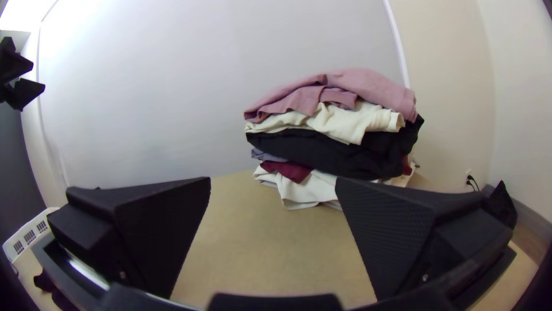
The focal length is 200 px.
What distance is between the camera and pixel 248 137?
458mm

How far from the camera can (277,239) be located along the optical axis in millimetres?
263

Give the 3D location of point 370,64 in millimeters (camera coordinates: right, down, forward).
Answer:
(332, -237, 612)

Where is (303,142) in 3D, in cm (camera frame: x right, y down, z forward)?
(4.5, 1.7, 32.8)

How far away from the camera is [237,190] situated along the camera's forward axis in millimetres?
455

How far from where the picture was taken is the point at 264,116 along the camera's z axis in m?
0.392

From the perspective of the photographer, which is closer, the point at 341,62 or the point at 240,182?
the point at 240,182

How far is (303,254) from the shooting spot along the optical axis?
0.221 m

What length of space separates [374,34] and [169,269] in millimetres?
778

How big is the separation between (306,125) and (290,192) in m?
0.121

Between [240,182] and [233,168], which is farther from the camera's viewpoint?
[233,168]

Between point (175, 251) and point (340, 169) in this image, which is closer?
point (175, 251)

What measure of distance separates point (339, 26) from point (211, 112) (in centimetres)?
52.2

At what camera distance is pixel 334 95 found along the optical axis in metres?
0.277

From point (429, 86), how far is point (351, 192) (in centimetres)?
81.5

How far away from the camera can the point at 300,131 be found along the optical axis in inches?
13.08

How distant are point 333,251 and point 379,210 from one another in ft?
0.648

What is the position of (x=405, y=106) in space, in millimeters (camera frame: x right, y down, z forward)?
(180, -36, 233)

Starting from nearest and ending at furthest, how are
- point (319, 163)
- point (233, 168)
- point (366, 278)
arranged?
point (366, 278) < point (319, 163) < point (233, 168)

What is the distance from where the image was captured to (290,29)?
57.6cm

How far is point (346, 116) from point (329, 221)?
0.160 meters

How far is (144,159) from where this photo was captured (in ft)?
2.112

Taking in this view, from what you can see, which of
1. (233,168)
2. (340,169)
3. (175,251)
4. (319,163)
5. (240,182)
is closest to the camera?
(175,251)
